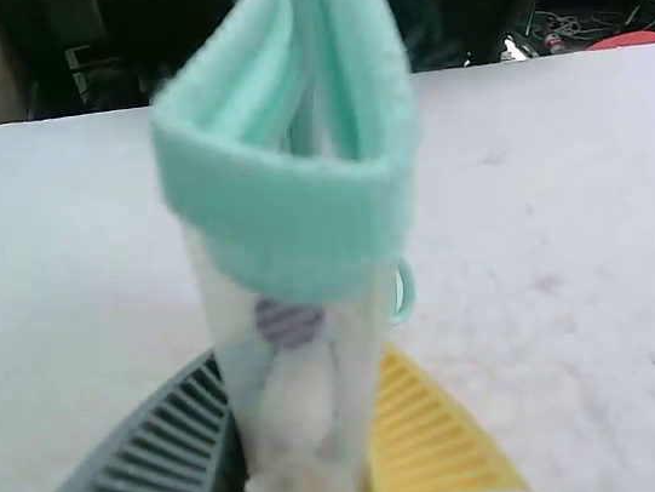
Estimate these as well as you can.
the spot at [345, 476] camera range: 0.105 m
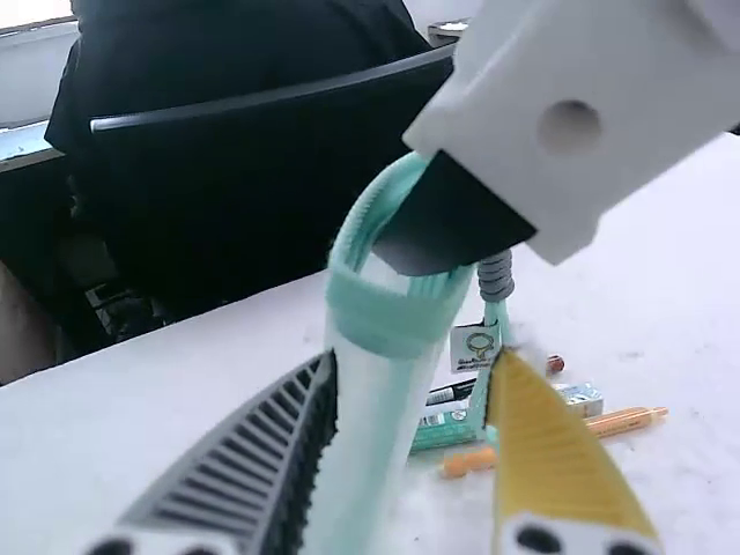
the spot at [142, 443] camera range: 0.387 m
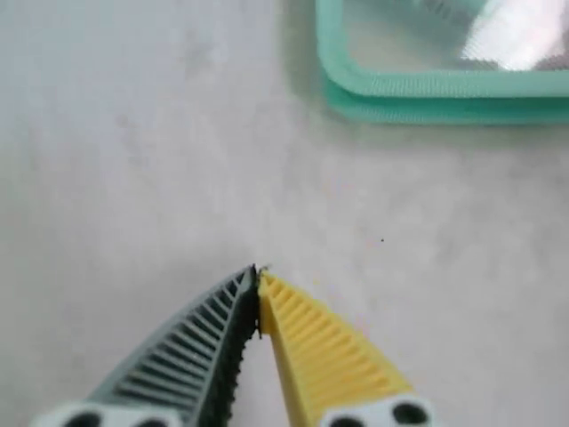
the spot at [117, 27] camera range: 0.199 m
